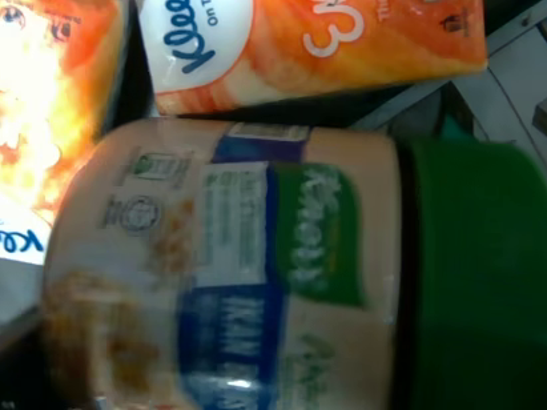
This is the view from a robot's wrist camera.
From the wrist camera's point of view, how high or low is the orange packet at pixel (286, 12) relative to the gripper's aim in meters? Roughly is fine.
I'd say 0.06 m up.

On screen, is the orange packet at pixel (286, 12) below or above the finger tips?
In the photo, the orange packet at pixel (286, 12) is above the finger tips.

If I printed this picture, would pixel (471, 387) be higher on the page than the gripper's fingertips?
No.

